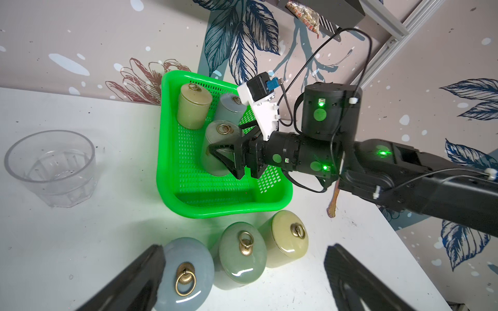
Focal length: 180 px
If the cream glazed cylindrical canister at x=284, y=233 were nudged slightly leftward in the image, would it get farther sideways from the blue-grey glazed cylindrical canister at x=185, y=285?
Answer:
no
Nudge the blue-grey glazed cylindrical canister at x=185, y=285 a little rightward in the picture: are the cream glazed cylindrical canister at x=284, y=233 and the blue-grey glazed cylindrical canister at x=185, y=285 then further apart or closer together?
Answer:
closer together
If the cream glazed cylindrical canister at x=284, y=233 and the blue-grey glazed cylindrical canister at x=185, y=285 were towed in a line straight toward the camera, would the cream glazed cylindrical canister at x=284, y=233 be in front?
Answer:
no
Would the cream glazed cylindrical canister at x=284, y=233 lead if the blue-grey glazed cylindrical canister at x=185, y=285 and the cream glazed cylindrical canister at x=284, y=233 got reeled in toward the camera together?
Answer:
no
